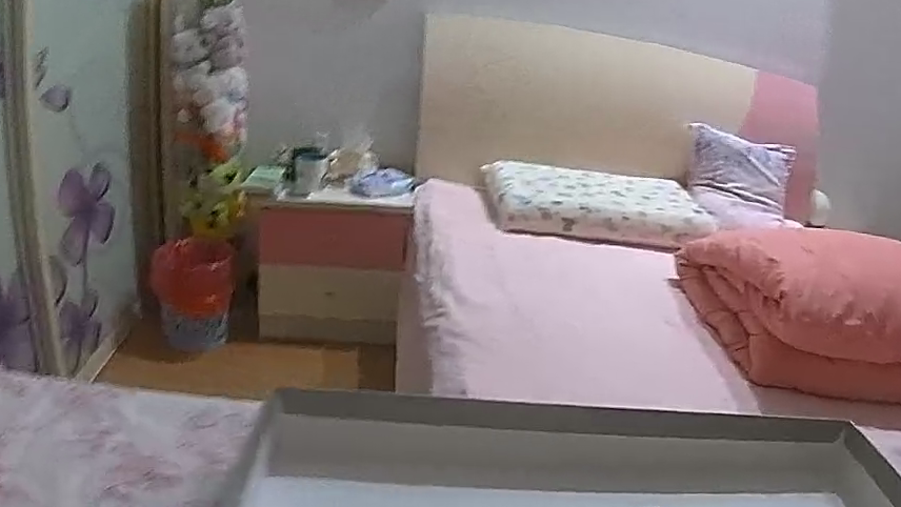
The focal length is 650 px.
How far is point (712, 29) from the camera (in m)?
1.81
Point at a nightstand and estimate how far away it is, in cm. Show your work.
Pixel: (331, 248)
Edges: (327, 340), (335, 190)
Apparent size = √((335 − 327)² + (340 − 190)²) = 150 px
True size ≈ 46.2 cm
Depth = focal length × true size / apparent size = 650 × 46.2 / 150 = 200.2 cm
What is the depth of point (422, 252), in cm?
160.0
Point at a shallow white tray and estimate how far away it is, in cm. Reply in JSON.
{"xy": [342, 477], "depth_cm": 29.2}
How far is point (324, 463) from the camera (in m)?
0.30
